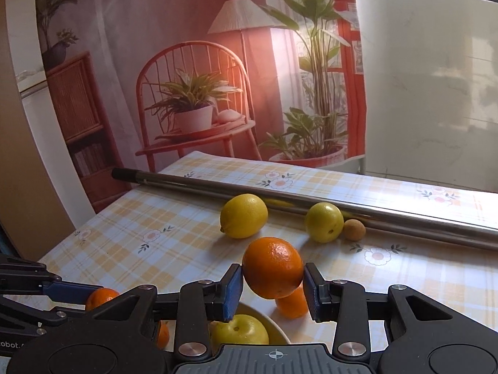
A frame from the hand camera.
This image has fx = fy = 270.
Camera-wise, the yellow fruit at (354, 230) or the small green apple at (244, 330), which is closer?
Between the yellow fruit at (354, 230) and the small green apple at (244, 330), the one that comes first in depth is the small green apple.
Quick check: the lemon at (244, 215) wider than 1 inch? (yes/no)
Yes
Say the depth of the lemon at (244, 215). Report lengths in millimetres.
The z-distance from the camera to the lemon at (244, 215) is 331 millimetres.
